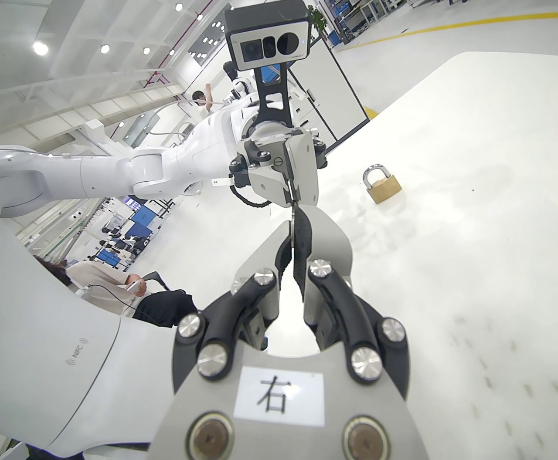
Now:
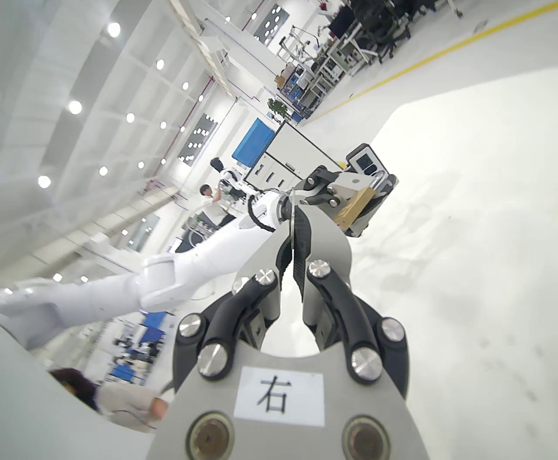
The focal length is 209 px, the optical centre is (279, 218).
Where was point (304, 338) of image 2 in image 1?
hidden
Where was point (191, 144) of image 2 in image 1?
[206, 39]
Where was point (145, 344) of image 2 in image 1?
[132, 237]
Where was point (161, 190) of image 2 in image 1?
[164, 86]
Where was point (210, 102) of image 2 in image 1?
out of view
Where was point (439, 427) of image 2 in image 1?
hidden
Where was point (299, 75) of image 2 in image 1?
out of view
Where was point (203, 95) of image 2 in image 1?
out of view
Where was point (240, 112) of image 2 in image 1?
hidden
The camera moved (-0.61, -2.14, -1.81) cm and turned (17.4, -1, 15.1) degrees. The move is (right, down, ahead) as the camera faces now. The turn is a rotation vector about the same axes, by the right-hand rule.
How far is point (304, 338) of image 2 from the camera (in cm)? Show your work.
Match in image 1: hidden, so can't triangulate
Estimated depth ≈ 37.9 cm
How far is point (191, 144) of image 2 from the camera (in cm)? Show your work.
Match in image 1: (206, 39)
Lens distortion: too large to triangulate
Estimated depth ≈ 667.4 cm
